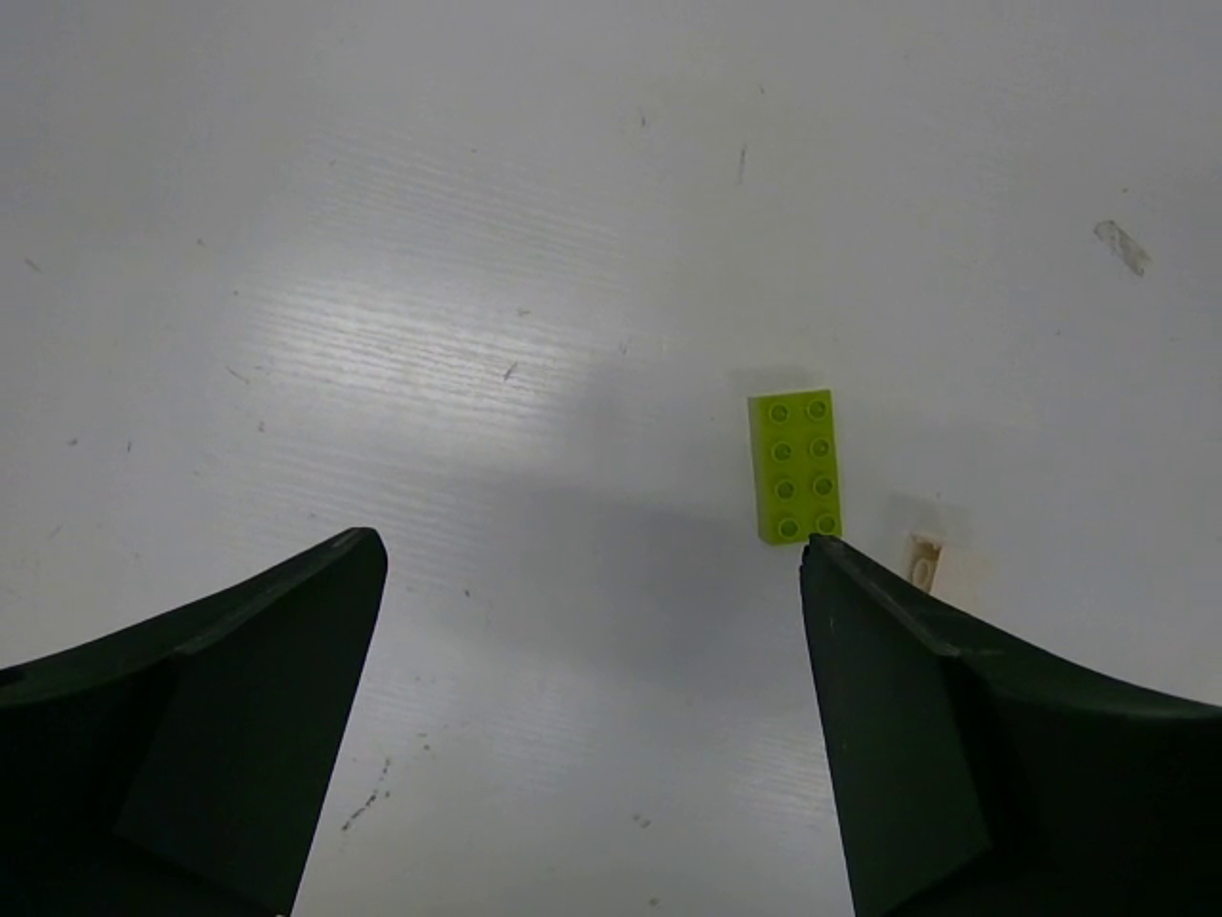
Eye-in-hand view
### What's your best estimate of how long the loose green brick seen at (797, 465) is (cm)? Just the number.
6.3

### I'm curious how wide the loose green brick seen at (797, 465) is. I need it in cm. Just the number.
3.5

